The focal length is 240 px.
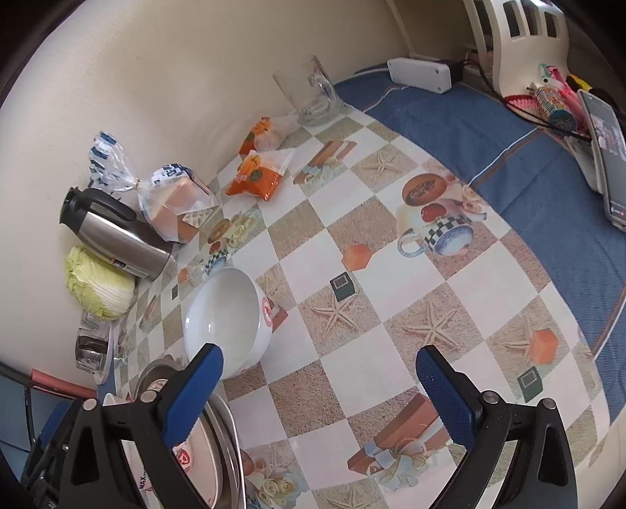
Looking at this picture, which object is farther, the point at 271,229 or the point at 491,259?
the point at 271,229

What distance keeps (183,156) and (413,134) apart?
0.445 metres

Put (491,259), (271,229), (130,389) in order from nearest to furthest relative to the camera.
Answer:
(491,259)
(271,229)
(130,389)

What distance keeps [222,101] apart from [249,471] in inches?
23.59

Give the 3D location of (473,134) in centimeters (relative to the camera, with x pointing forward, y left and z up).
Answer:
(21.5, -19.5, 17.8)

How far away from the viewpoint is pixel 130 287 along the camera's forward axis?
46.1 cm

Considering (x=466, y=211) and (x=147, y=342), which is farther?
(x=147, y=342)

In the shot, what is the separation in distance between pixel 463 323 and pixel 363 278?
101mm

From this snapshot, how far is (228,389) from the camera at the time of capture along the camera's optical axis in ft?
0.824

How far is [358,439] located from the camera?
0.559 feet

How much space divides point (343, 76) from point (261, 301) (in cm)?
49.9

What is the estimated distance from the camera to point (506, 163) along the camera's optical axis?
0.184 meters

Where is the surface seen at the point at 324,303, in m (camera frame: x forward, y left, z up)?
(0.235, -0.007, -0.027)

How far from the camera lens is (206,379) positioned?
3.46 inches

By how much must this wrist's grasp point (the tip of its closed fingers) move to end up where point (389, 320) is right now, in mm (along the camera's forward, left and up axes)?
(70, -61, -1)

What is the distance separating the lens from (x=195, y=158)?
427mm

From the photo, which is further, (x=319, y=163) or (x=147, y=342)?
(x=147, y=342)

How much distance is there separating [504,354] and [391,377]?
0.098 metres

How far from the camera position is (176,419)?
0.061 meters

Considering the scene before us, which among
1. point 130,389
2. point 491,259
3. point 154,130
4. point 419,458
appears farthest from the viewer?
point 130,389

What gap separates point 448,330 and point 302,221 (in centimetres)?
20.3

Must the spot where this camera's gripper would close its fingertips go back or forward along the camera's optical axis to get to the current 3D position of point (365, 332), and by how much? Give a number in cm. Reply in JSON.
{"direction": "forward", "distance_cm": 7.6}

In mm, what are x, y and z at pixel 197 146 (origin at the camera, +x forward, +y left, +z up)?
(409, 253, 275)

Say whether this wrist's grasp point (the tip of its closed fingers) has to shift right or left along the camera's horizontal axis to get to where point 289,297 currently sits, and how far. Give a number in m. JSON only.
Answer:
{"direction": "left", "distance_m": 0.031}

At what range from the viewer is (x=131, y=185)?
0.297 meters

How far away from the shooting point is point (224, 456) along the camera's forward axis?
6.06 inches

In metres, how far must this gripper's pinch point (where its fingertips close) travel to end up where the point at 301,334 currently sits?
0.109
